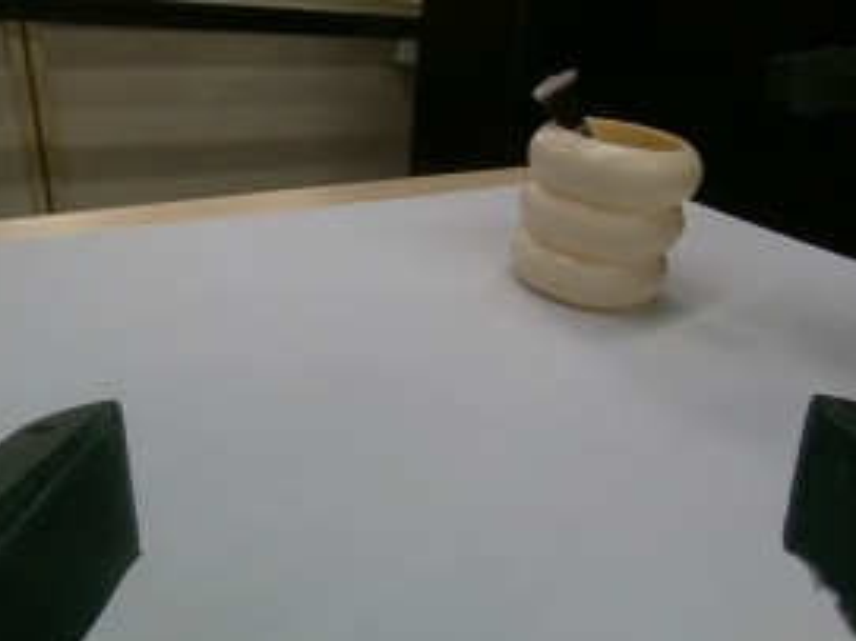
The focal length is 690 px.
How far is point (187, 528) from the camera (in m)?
0.233
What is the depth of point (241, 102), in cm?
158.8
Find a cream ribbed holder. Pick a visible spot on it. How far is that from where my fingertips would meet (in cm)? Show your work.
Where the fingertips would meet: pixel (450, 424), depth ≈ 11.4 cm
Cream ribbed holder: pixel (611, 181), depth ≈ 38.0 cm
Ahead = object depth - fingertip depth = 38.0 - 11.4 = 26.6 cm
Right of the fingertips ≈ 11.2 cm
Down from the fingertips ≈ -11.8 cm
Total distance = sqrt(ahead^2 + right^2 + down^2) = sqrt(26.6^2 + 11.2^2 + (-11.8)^2) = 31.2 cm
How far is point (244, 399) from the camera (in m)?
0.301
